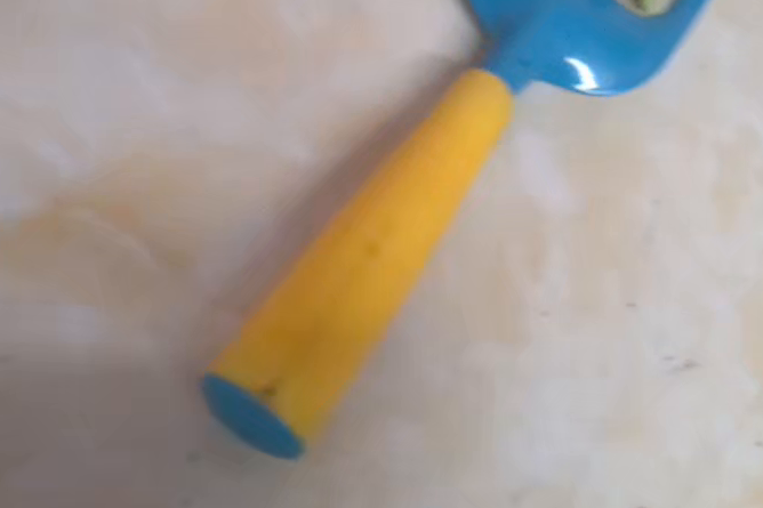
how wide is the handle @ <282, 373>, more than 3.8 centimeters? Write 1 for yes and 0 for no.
0

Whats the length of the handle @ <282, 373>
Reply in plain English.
10.4 centimeters or so.

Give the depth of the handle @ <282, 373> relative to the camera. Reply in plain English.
15.0 centimeters.

